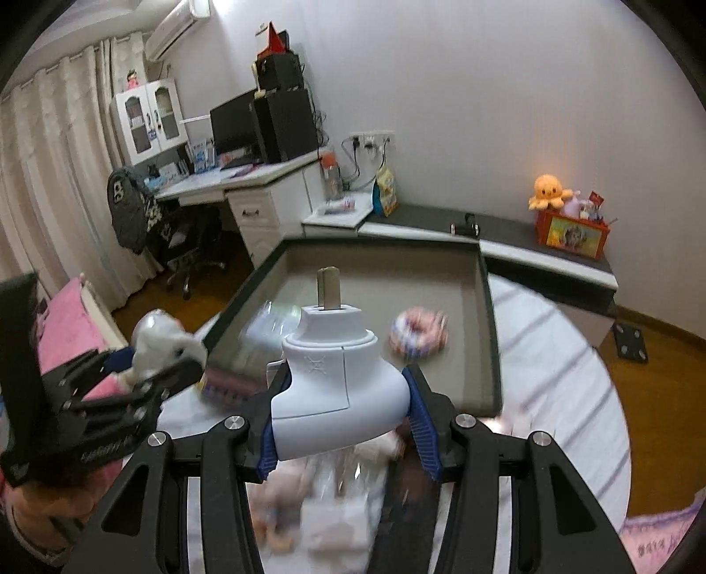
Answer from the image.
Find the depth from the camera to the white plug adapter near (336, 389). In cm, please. 8.8
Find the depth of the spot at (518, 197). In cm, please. 101.5
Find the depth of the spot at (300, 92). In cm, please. 103.4
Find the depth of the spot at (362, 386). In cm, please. 9.1
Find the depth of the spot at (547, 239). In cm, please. 87.8
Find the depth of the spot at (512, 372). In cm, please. 22.4
